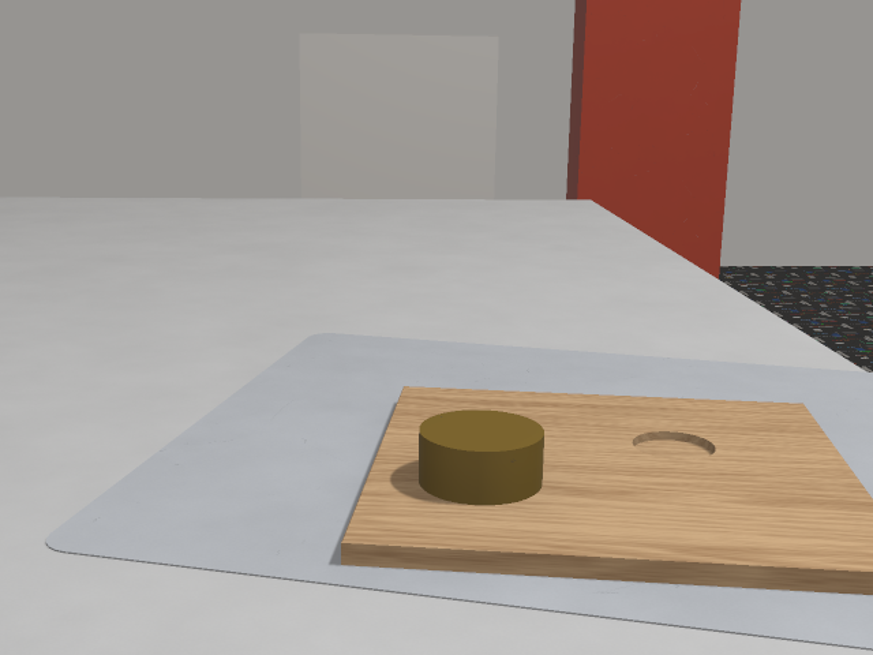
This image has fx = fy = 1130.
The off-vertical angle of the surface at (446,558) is 0 degrees.
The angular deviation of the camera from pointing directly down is 76 degrees.
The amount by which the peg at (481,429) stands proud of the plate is 2.0 centimeters.
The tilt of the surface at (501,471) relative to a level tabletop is 90 degrees.
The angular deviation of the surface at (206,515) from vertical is 90 degrees.
